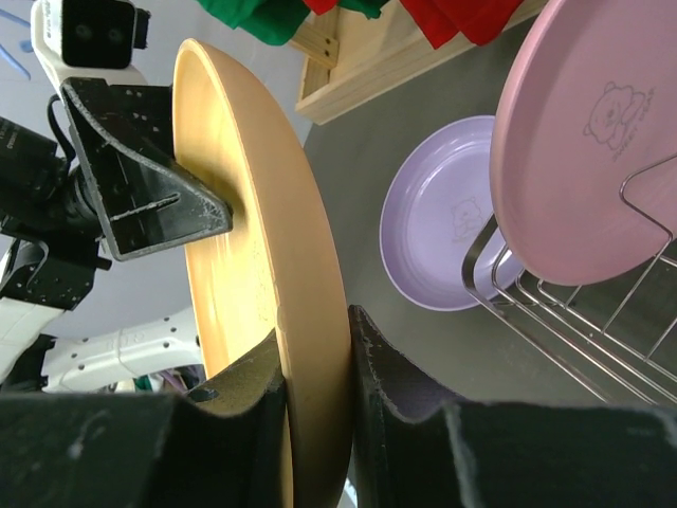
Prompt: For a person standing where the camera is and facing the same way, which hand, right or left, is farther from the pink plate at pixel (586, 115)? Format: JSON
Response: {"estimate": "left"}

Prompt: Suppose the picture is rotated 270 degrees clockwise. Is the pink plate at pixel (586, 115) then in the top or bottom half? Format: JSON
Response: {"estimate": "top"}

